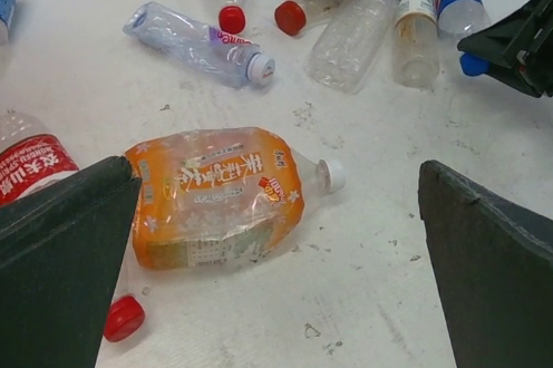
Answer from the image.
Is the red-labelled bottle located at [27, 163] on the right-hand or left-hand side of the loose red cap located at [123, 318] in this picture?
Left.
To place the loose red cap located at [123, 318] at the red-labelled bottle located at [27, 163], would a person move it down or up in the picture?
Up.
